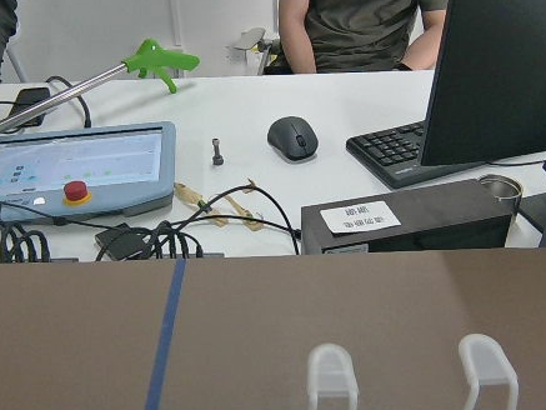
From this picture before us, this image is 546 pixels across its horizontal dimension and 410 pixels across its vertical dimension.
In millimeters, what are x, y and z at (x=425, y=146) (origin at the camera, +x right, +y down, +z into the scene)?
(160, -61, 603)

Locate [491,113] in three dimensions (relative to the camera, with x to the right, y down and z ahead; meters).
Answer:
(0.223, -0.094, 0.587)

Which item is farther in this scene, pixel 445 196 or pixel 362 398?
pixel 445 196

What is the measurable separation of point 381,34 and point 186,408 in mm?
1367

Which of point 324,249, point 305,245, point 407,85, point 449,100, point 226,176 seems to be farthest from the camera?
point 407,85

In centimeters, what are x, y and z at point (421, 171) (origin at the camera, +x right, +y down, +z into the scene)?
(21.3, -4.8, 82.8)

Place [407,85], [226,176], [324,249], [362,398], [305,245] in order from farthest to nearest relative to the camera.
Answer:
[407,85] → [226,176] → [305,245] → [324,249] → [362,398]

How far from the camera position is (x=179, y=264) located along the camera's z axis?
1.784ft

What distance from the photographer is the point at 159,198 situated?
772 millimetres

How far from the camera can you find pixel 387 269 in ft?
1.74

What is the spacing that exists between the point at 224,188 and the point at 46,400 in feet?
1.48

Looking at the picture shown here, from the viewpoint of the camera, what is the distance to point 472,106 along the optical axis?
22.68 inches

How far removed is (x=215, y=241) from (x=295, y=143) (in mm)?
238

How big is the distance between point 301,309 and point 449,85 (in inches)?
10.16

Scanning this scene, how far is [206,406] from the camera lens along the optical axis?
41.8 cm

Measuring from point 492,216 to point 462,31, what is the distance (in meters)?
0.23

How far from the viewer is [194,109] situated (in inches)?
41.31

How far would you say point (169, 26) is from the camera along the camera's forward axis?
2324 millimetres

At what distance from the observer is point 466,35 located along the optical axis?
52.4cm

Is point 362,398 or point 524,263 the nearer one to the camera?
point 362,398

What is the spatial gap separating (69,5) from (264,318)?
2142 mm

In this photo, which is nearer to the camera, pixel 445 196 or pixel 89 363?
pixel 89 363

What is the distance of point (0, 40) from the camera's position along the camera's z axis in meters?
1.40
